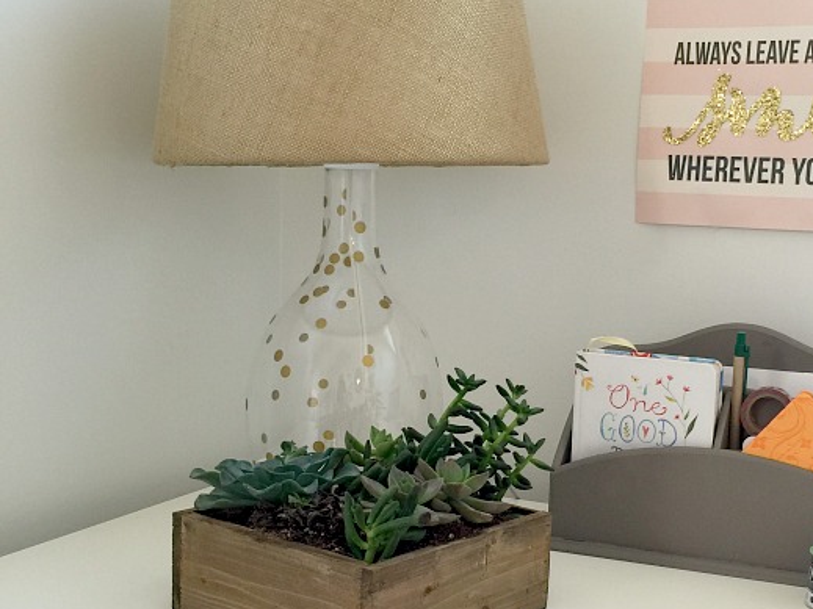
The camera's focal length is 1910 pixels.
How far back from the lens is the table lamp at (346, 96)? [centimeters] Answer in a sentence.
Relative to the camera, the table lamp at (346, 96) sits at a depth of 143.9cm.
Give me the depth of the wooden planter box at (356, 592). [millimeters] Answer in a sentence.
The wooden planter box at (356, 592) appears at a camera distance of 1247mm.
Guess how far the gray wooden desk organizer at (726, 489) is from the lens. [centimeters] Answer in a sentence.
The gray wooden desk organizer at (726, 489) lies at roughly 152.6cm from the camera.
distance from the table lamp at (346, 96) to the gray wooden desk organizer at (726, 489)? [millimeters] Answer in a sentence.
Measured in 3D, the distance from the table lamp at (346, 96) to the gray wooden desk organizer at (726, 489) is 431mm.
